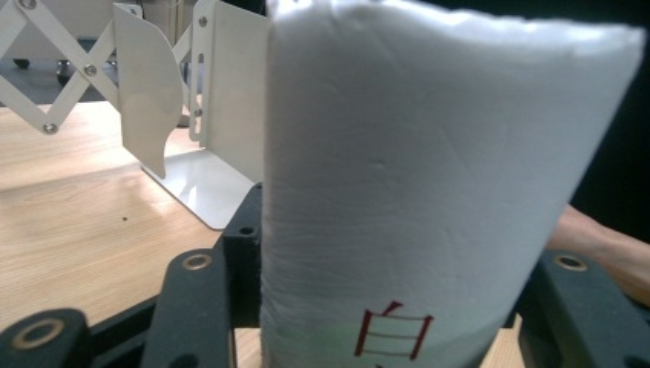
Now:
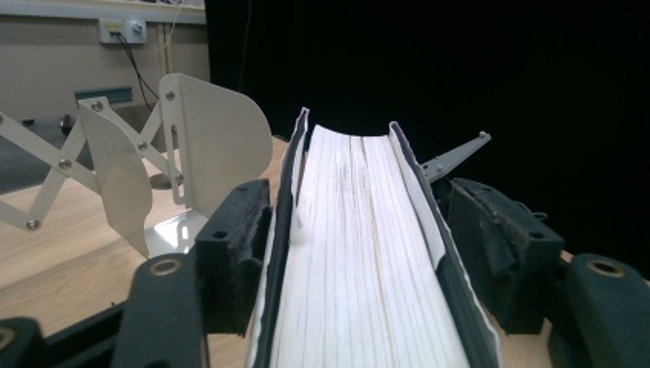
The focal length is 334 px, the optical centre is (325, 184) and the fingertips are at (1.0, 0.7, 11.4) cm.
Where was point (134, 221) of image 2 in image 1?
[152, 146]
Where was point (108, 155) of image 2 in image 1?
[132, 71]
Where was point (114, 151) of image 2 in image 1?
[139, 67]
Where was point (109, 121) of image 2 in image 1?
[148, 25]
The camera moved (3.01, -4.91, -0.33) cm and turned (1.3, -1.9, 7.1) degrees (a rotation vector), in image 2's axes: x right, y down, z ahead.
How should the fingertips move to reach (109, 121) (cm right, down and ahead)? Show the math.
Same point in image 1: (148, 25)
Lens distortion: small
With the camera's turn undone = (148, 25) rotated by (-1.3, 1.9, -7.1) degrees = (146, 59)
Disparity in y = 59 - 121 = -62 px
Pixels from centre = 59 - 184 = -125 px
Depth = (focal length * move down - pixels from centre * move ahead) / disparity = (334 * (-4.91) - (-125) * (-0.33)) / (-62) = (-1639.94 - 41.25) / (-62) = -1681.19 / (-62) = 27.1 cm
Right of the camera: about -17.7 cm
Down from the camera: about -5.1 cm
Offset = (right, down, depth) - fingertips = (-17.7, -5.1, 27.1) - (1.0, 0.7, 11.4) = (-18.7, -5.8, 15.7) cm
Between the fingers? no
